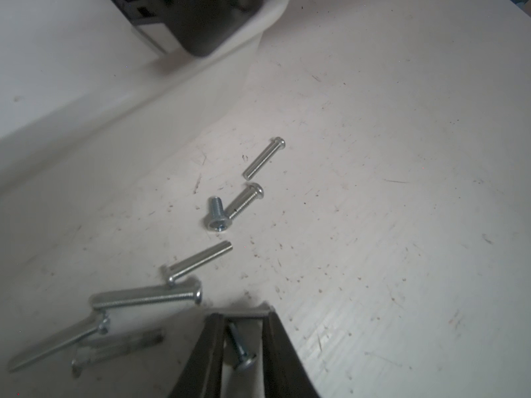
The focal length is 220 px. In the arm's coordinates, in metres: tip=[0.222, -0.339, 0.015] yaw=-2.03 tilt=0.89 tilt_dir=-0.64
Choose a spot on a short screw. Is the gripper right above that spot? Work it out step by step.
Short screw: pixel (242, 347)
Going straight down, the gripper lands at: (242, 319)
Gap right in the picture ~ 0.000 m
Gap up in the picture ~ -0.010 m
Picture right, in the arm's axes = (cos(yaw), sin(yaw)) = (cos(-2.03), sin(-2.03)) = (-0.443, -0.896)
Picture up, in the arm's axes = (-sin(yaw), cos(yaw)) = (0.896, -0.443)
Move = gap right * picture right + gap up * picture up = 0.000 * (-0.443, -0.896) + (-0.010) * (0.896, -0.443) = (-0.009, 0.004) m
Goal = tip + move = (0.222, -0.339) + (-0.009, 0.004) = (0.213, -0.335) m
Length of the move = sqrt((-0.009)**2 + 0.004**2) = 0.010 m
Lined up (within 0.02 m)? 0.010 < 0.02, so yes
